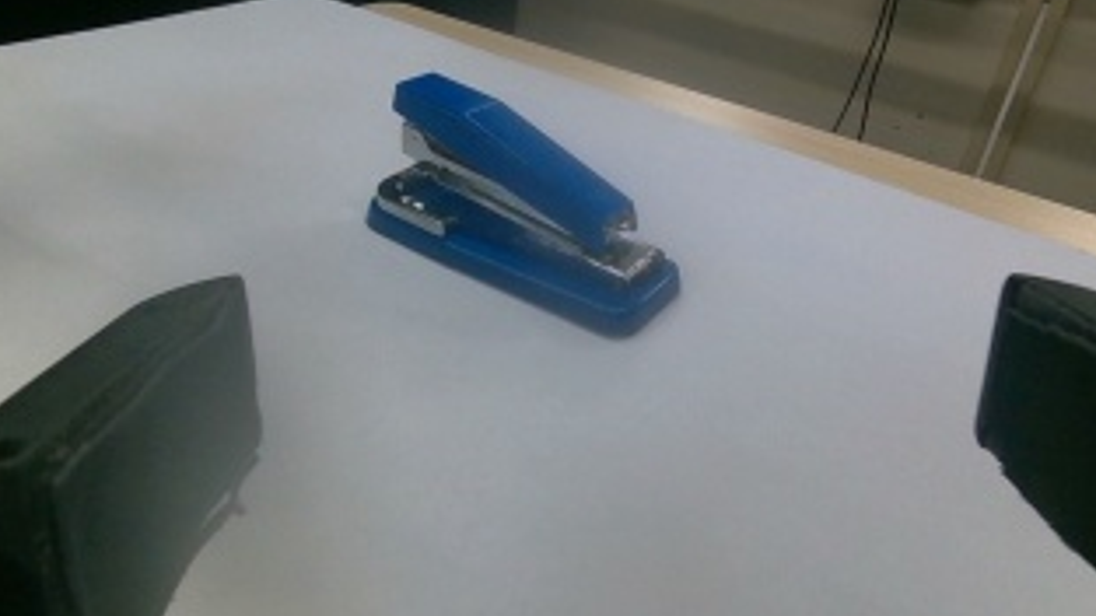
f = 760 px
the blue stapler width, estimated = 6.0 cm.
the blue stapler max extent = 12.5 cm.
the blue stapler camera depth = 30.5 cm.
